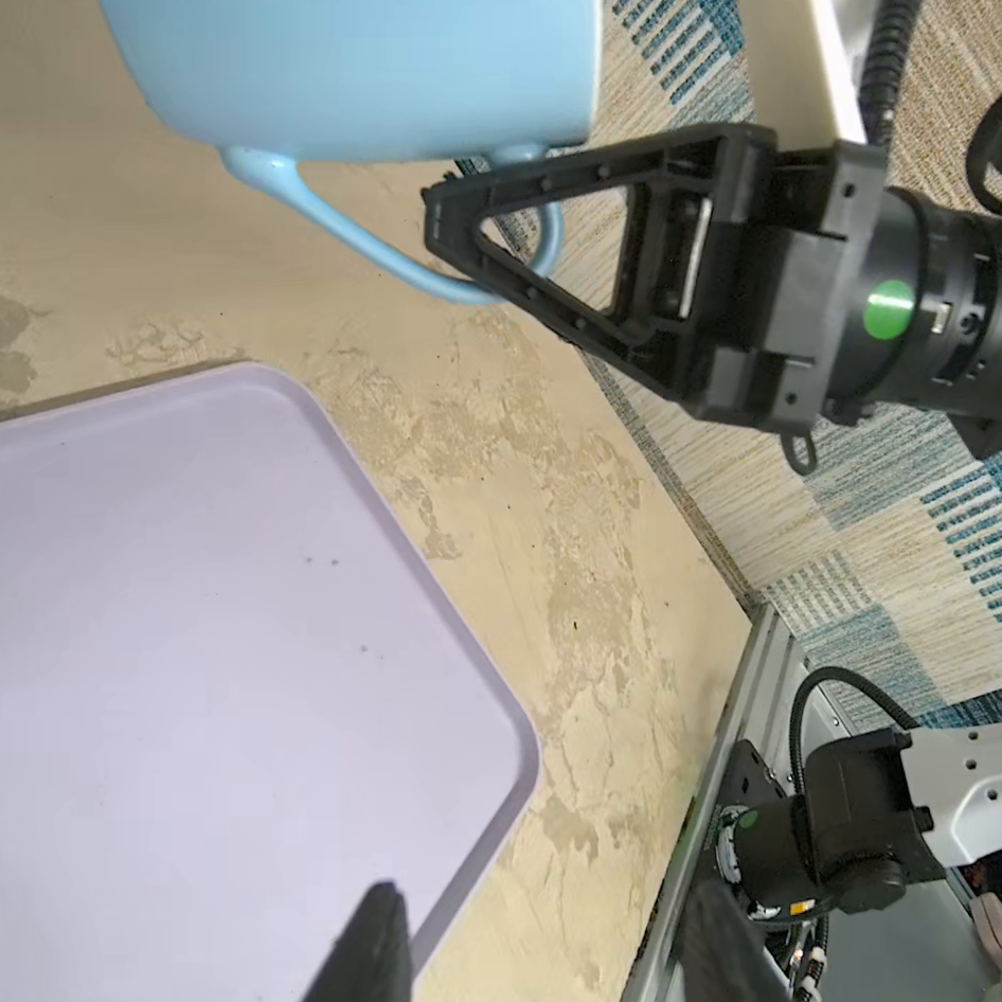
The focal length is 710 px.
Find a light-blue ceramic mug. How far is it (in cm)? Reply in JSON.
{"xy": [369, 33], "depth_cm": 15.0}
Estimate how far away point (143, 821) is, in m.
0.265
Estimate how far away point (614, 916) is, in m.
0.418
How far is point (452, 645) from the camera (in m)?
0.412
